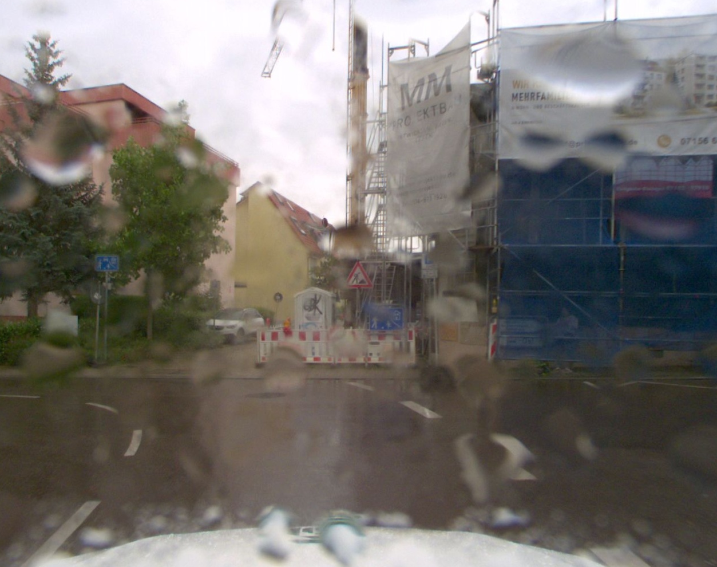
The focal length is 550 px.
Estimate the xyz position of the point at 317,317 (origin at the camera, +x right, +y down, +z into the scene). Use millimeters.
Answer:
(-1255, 996, 16050)

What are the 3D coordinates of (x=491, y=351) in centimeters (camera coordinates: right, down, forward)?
(294, 154, 1289)

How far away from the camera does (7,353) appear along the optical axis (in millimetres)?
15601

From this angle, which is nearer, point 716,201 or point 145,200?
point 716,201

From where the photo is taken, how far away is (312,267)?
38.9 metres

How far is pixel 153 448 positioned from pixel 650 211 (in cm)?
1292

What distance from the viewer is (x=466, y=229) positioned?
1419cm

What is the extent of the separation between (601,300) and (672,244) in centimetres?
226

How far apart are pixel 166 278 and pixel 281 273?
22.6m

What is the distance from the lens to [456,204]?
14289 millimetres

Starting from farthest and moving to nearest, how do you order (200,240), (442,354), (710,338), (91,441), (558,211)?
(200,240)
(442,354)
(558,211)
(710,338)
(91,441)

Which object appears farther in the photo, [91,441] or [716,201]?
[716,201]

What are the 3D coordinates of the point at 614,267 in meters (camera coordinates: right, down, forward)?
(5.48, -0.31, 12.73)

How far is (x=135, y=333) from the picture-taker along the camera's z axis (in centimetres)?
1968

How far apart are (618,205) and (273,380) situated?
9.68 m

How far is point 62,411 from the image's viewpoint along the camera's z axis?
634 inches

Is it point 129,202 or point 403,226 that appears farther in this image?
point 129,202

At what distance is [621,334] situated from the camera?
12624 mm

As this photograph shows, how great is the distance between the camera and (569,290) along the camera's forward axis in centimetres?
1276

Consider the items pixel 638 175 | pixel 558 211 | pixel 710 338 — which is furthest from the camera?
pixel 558 211

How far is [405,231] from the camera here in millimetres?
15562

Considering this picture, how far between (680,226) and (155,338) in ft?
53.3

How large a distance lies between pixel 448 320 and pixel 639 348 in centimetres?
461
